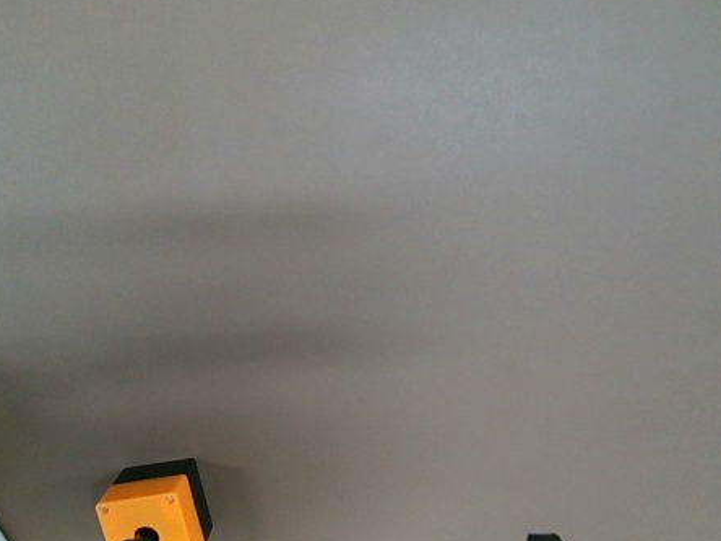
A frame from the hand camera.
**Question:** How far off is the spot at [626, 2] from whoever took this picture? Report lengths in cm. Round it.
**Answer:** 51 cm

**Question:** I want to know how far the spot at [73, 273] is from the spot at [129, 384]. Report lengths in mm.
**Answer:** 110 mm

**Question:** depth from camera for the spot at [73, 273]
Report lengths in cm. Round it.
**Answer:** 56 cm

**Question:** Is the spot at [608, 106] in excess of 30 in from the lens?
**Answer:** no

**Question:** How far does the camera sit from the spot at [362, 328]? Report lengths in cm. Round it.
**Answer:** 56 cm

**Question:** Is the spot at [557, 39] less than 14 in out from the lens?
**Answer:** no

